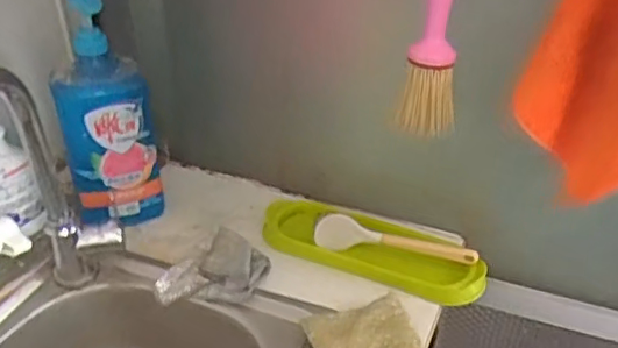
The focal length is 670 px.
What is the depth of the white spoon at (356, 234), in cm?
82.9
